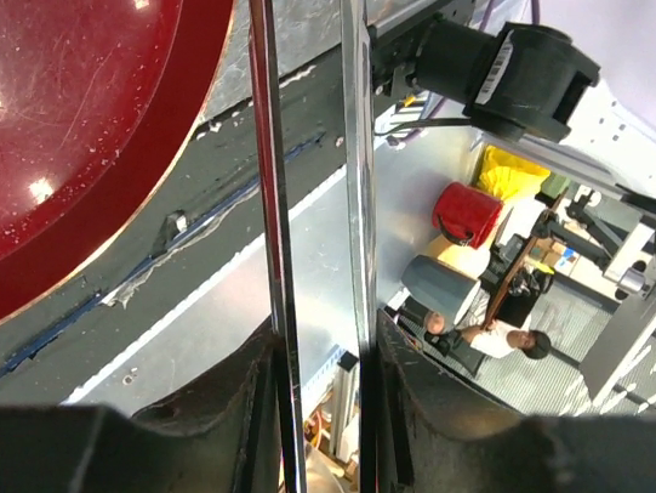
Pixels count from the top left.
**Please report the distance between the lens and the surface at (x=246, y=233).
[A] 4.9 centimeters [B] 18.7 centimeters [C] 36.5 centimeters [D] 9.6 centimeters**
C

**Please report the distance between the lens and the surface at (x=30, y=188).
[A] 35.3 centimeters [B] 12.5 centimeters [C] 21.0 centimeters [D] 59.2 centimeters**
C

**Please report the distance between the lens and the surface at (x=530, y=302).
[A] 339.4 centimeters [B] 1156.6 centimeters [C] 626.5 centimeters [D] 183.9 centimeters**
A

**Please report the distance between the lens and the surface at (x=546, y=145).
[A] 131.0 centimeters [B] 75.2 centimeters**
B

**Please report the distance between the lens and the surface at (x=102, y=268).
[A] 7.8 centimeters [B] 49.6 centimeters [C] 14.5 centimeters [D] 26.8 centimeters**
D

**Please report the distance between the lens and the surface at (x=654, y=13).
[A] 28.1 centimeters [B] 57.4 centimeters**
B

